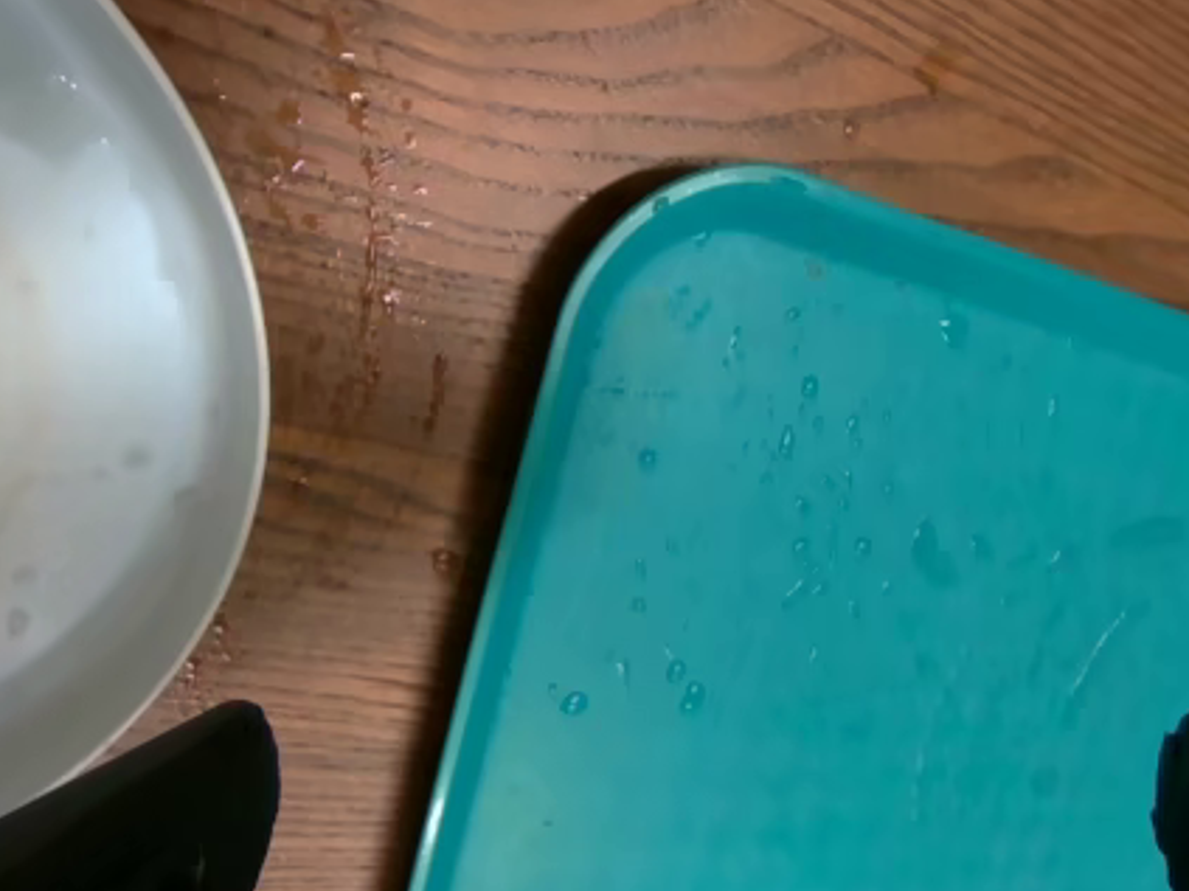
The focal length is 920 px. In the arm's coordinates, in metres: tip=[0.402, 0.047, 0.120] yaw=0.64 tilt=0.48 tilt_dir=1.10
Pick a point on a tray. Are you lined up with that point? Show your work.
Tray: at (948, 515)
Spot straight below the gripper: (475, 448)
Offset right in the image: about 0.136 m
Offset up in the image: about -0.035 m
Image right, in the arm's axes = (cos(yaw), sin(yaw)) = (cos(0.64), sin(0.64)) = (0.802, 0.597)
Image up, in the arm's axes = (-sin(yaw), cos(yaw)) = (-0.597, 0.802)
Move = offset right * image right + offset up * image up = 0.136 * (0.802, 0.597) + (-0.035) * (-0.597, 0.802) = (0.130, 0.053) m
New position = tip + move = (0.402, 0.047) + (0.130, 0.053) = (0.532, 0.100) m
Distance to move = sqrt(0.130^2 + 0.053^2) = 0.140 m
Lined up (within 0.02 m)? 0.140 >= 0.02, so no
